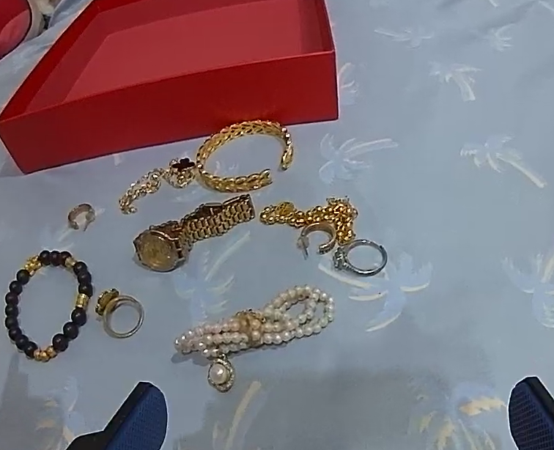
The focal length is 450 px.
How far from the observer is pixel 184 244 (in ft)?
0.73

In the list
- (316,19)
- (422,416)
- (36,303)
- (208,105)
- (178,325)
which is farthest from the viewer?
(316,19)

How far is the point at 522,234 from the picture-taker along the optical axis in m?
0.20

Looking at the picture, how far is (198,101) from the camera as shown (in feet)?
0.90

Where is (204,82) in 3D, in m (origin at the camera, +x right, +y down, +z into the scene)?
(-0.045, -0.086, 0.262)

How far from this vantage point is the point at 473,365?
164 mm

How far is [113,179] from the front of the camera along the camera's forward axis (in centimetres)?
28.2

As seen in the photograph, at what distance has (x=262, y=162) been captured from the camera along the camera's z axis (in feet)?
0.88

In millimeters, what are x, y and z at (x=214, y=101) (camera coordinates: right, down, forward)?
(-40, -76, 274)

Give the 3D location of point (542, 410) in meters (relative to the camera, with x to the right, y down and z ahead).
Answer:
(0.059, 0.041, 0.083)

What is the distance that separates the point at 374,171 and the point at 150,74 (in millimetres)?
229

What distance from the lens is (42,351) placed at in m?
0.20

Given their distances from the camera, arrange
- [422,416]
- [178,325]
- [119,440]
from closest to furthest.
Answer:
[119,440]
[422,416]
[178,325]

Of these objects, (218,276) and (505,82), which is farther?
(505,82)

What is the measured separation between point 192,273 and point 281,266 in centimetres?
4.4

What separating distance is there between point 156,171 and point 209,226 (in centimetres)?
7.1

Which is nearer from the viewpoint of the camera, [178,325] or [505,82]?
[178,325]

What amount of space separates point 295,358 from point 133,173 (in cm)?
16.7

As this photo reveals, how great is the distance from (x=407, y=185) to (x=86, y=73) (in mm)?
333

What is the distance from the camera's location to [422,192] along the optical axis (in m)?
0.23

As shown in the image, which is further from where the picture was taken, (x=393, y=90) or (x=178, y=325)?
(x=393, y=90)

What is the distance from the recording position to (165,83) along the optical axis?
262mm

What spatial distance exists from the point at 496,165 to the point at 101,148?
0.26 meters
